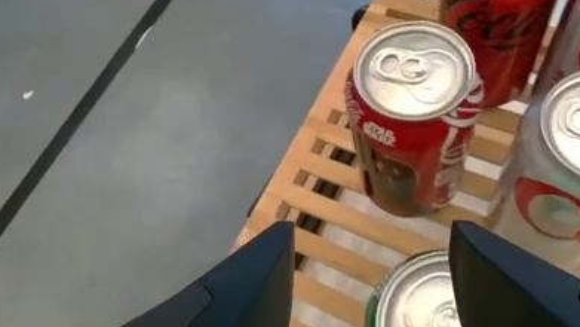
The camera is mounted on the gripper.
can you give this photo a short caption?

drink cans on a slatted wooden surface

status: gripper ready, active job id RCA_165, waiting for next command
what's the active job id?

RCA_165

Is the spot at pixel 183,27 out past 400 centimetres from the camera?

No.

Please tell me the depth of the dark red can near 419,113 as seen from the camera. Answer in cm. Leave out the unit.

20.7

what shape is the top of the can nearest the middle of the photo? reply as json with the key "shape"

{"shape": "round"}

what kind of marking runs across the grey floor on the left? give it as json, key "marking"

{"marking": "dark straight line"}

